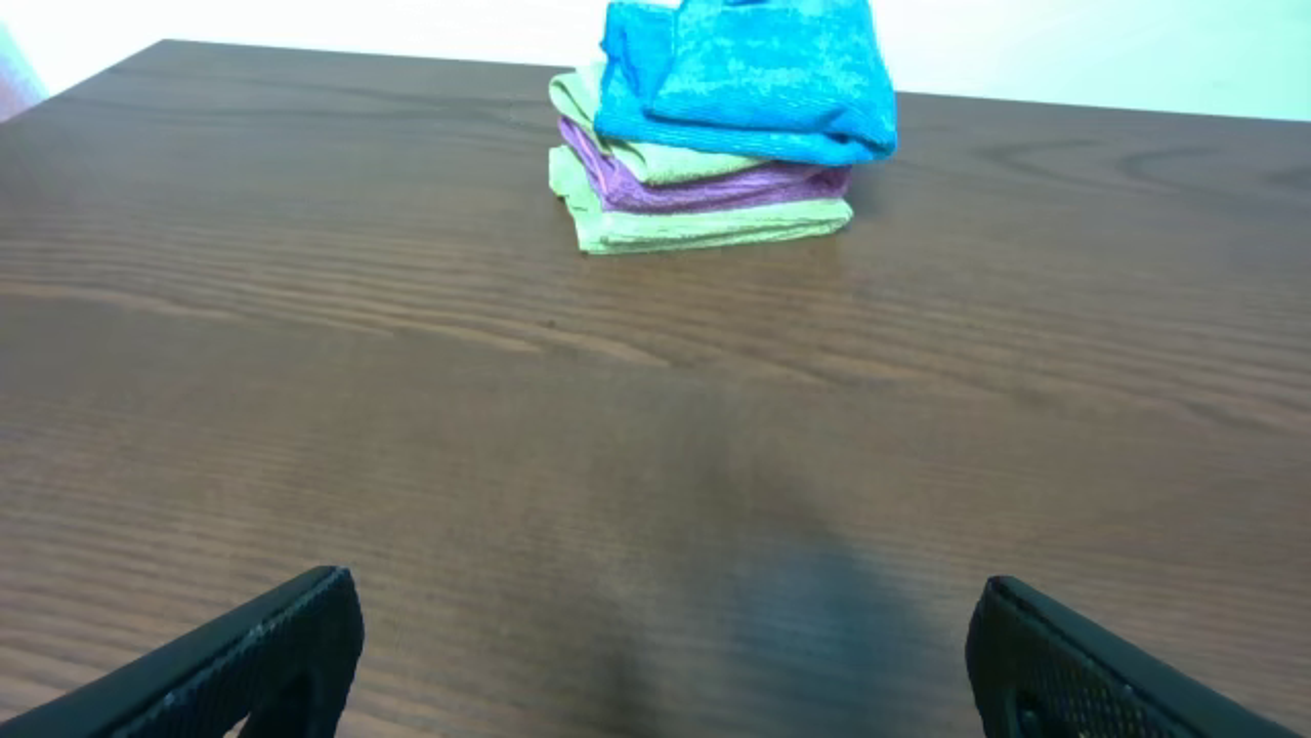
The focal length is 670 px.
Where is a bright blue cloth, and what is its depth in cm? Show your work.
Pixel: (748, 78)
Endpoints: (603, 83), (890, 83)
Size in the image = 890 - 603 = 287 px
Real size ~ 14.5 cm
Depth = focal length * real size / size in the image = 670 * 14.5 / 287 = 33.9 cm
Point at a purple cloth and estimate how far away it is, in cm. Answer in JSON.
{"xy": [771, 183], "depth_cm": 35.9}
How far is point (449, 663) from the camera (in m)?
0.217
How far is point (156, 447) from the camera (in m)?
0.276
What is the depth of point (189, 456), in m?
0.273
